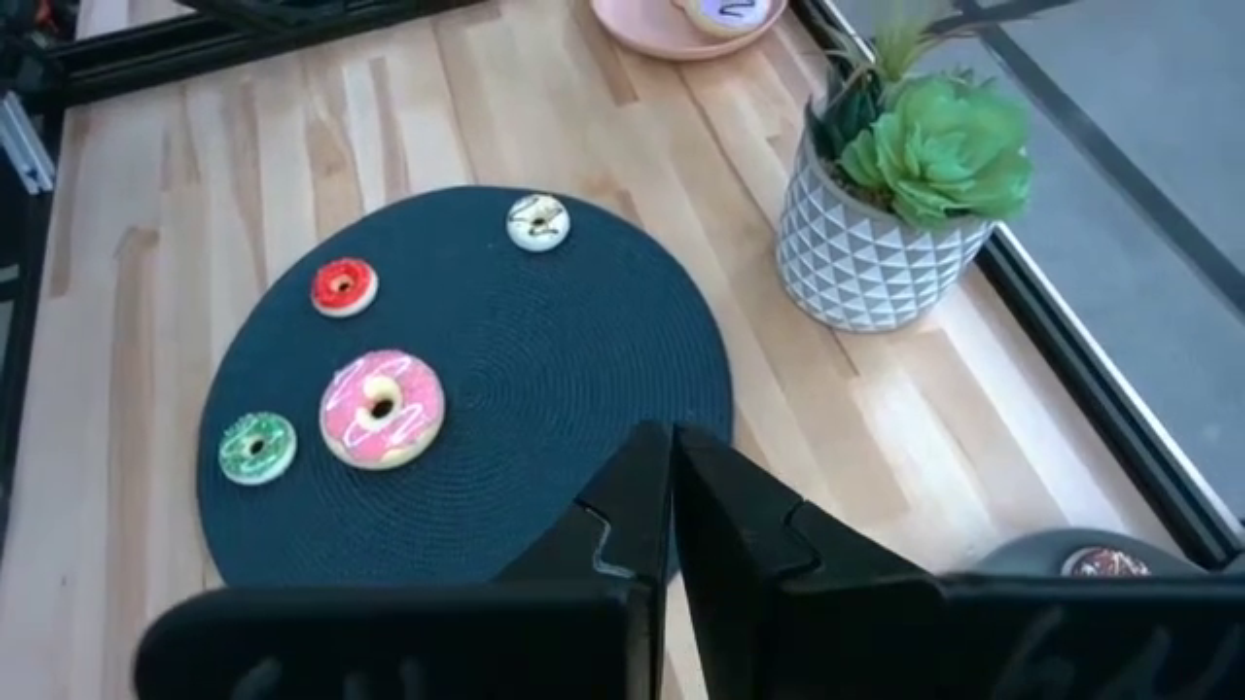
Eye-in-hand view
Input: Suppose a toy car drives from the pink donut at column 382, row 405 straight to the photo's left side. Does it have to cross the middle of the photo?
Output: no
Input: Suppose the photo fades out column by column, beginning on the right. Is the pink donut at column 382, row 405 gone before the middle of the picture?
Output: no
